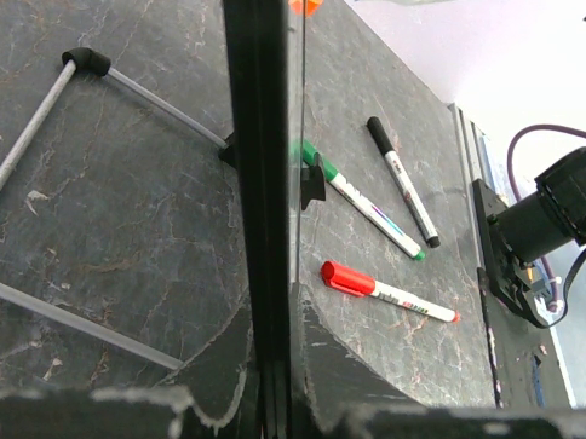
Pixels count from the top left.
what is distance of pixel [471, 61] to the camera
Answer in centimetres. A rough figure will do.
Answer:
about 77 centimetres
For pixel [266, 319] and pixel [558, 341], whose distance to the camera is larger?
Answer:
pixel [558, 341]
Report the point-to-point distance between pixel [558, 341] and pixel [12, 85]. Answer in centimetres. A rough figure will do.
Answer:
about 54 centimetres
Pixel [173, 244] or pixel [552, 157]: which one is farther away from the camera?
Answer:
pixel [552, 157]
